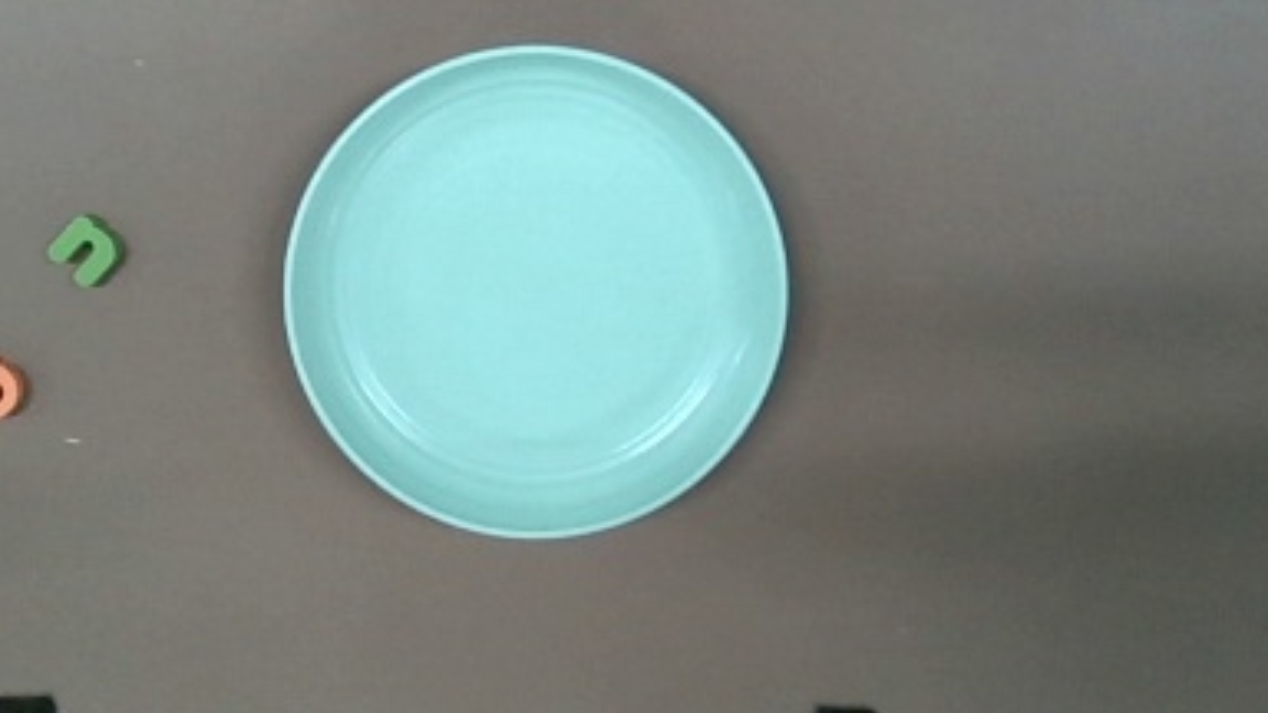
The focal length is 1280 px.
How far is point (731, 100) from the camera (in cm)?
51.4
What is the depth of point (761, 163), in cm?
51.8
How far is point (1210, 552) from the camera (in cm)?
54.3
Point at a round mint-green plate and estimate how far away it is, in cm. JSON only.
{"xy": [533, 249], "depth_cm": 52.1}
